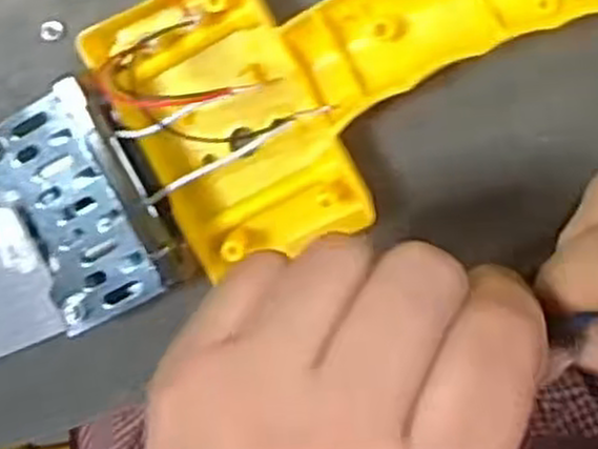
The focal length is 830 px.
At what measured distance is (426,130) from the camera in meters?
0.29

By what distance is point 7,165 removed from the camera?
271 mm

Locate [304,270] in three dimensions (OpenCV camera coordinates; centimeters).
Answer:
(0.0, 1.0, 18.9)

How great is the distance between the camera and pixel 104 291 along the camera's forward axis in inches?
10.90

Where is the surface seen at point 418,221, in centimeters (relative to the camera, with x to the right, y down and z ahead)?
(4.0, -0.2, 30.2)

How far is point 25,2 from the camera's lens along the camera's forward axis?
0.28m

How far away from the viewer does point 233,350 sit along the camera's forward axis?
183 millimetres

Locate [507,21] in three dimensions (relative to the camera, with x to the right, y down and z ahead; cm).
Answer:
(6.2, -6.3, 25.7)

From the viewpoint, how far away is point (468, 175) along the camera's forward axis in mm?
299

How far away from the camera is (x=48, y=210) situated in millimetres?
273

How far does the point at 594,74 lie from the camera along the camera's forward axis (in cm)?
28.7

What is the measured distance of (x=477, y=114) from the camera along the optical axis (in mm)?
291
